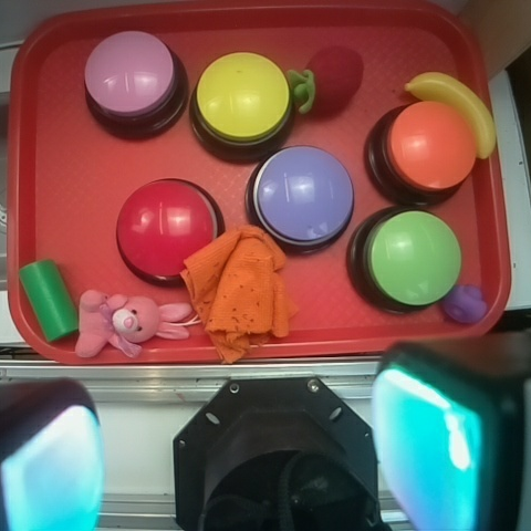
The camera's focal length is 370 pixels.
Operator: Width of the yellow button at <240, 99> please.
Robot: The true width of the yellow button at <240, 99> is 0.072 m.
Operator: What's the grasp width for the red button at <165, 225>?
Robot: The real width of the red button at <165, 225> is roughly 0.082 m.
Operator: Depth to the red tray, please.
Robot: From the viewpoint of this photo, the red tray is 0.303 m away.
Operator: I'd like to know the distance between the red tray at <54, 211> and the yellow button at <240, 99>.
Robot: As the crow flies, the red tray to the yellow button at <240, 99> is 0.179 m.
